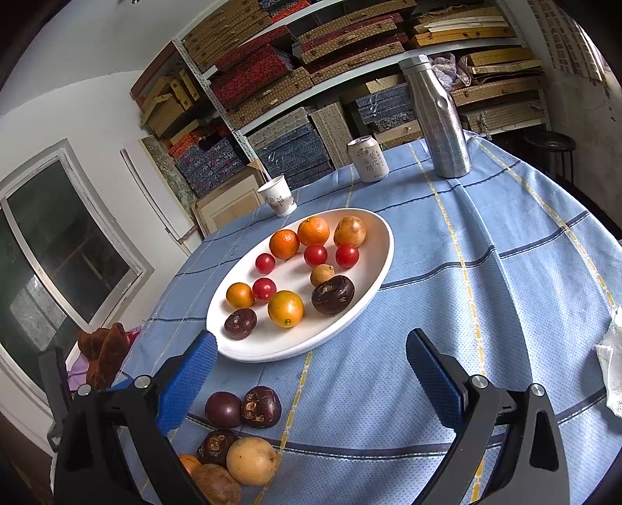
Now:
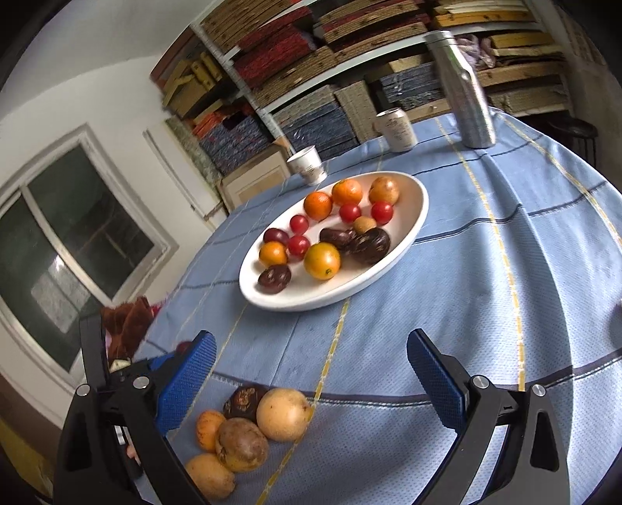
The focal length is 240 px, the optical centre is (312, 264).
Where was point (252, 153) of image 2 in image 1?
[227, 175]
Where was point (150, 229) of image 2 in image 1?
[125, 251]
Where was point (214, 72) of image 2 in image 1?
[192, 92]
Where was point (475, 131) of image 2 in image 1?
[449, 161]
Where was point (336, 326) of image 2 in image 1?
[300, 377]
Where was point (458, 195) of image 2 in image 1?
[427, 234]
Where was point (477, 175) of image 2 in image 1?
[449, 210]
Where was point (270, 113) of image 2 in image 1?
[245, 135]
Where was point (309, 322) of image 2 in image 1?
[274, 372]
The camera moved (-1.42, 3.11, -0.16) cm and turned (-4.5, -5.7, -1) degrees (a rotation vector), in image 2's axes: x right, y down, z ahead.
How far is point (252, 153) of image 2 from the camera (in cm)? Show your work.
Same point in image 1: (227, 175)
Lens distortion: too large to triangulate
Depth ≈ 150.5 cm
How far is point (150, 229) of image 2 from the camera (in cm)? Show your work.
Same point in image 1: (125, 251)
Lens distortion: too large to triangulate
Depth ≈ 128.8 cm
